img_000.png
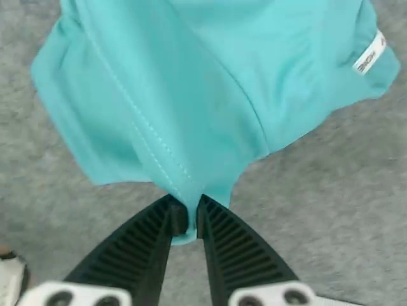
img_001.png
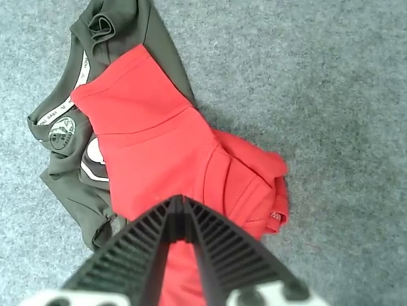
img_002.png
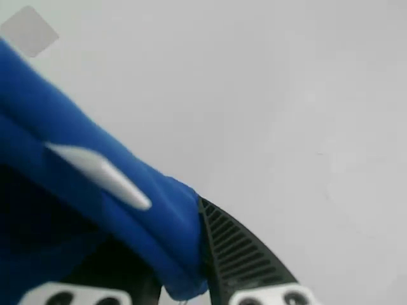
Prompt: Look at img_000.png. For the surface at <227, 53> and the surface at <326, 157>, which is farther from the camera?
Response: Of the pair the surface at <227, 53> and the surface at <326, 157>, the one farther out is the surface at <326, 157>.

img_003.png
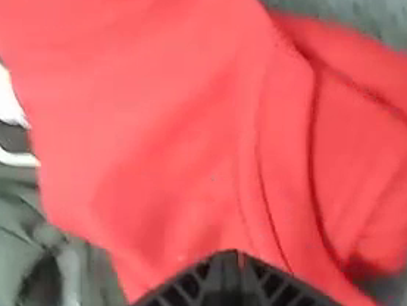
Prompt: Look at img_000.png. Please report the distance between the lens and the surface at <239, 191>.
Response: The surface at <239, 191> has a depth from the camera of 24.0 cm.

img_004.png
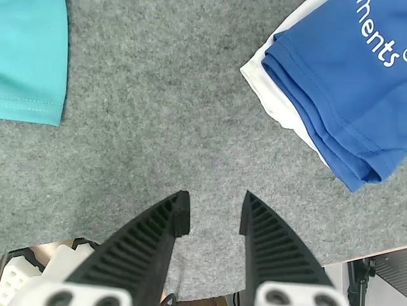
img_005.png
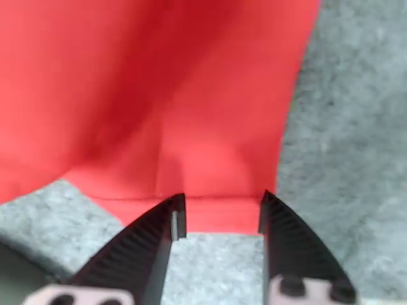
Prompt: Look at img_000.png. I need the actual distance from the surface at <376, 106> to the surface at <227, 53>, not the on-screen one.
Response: The surface at <227, 53> lies at a distance from the surface at <376, 106> of about 12.5 cm.

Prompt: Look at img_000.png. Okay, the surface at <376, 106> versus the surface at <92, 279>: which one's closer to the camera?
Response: Of the surface at <376, 106> and the surface at <92, 279>, the shallower in depth is the surface at <92, 279>.

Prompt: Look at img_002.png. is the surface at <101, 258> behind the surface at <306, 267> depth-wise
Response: Nope

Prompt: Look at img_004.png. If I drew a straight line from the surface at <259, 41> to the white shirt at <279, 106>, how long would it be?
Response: Measured in 3D, the distance from the surface at <259, 41> to the white shirt at <279, 106> is 5.8 cm.

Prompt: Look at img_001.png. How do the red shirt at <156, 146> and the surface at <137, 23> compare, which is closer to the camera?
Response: Between the surface at <137, 23> and the red shirt at <156, 146>, the nearer to the camera turns out to be the red shirt at <156, 146>.

